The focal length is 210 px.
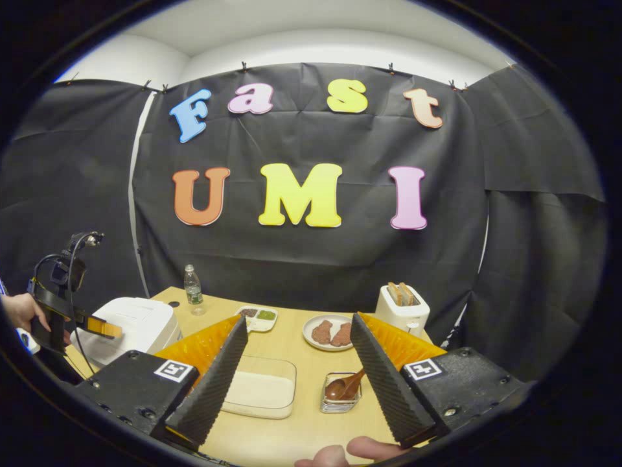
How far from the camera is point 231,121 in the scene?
2.777 ft

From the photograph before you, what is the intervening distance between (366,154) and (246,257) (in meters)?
0.771

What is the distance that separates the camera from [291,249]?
2.974ft

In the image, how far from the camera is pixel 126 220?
2.547 ft

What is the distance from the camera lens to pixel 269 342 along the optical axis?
576mm

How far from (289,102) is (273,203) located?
24.21 inches

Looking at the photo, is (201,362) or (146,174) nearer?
(201,362)

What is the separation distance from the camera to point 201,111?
0.807 metres

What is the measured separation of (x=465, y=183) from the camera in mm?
803

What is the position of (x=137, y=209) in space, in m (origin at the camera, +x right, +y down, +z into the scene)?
(-0.946, -0.160, 0.839)

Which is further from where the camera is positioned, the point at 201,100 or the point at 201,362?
the point at 201,100

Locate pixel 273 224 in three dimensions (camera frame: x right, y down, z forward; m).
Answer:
(-0.167, -0.044, 0.911)

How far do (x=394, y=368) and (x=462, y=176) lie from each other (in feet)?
3.635

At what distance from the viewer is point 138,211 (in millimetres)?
846

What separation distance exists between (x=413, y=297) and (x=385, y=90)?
114.8cm

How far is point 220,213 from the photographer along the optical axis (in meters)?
0.911

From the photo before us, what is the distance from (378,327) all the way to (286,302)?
0.867m

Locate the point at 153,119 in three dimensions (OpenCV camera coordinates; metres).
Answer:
(-0.864, -0.744, 0.735)

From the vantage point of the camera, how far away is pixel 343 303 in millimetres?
901

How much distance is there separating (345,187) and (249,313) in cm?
71.2
